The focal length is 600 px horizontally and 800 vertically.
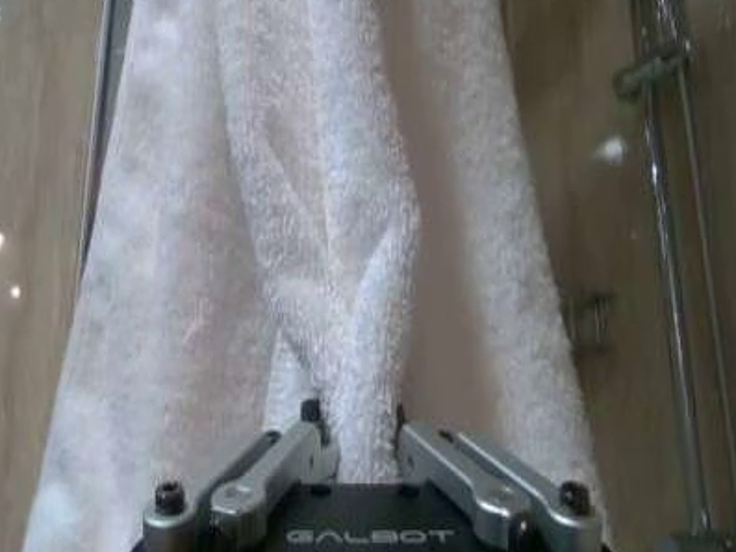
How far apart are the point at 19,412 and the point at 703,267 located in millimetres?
1070

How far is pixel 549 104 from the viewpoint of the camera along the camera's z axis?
1.28 meters

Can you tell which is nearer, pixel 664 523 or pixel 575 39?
pixel 664 523

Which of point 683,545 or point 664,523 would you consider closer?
point 683,545

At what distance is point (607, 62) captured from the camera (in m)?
1.09

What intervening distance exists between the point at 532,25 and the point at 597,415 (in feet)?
2.06

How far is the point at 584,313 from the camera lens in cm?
117.5

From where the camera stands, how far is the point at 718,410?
95.2 centimetres

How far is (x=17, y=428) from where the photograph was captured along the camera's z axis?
896 millimetres

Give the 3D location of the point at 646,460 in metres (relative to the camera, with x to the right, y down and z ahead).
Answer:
(0.460, 0.228, 1.061)

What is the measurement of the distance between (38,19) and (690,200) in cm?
110.0

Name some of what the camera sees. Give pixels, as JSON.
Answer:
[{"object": "towel", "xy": [314, 136]}]

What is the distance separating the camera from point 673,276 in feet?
3.25

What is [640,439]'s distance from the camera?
3.512 ft

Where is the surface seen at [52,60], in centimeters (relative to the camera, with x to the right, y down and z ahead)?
(-54.5, -27.9, 98.1)

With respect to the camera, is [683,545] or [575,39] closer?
[683,545]

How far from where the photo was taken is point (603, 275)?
1151 mm
